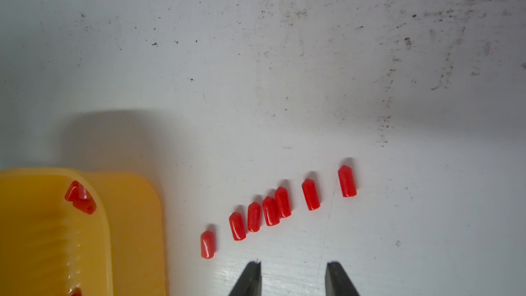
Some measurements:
does the shallow yellow-orange plastic tray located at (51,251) fall within 5.2 in of gripper tips
Answer: no
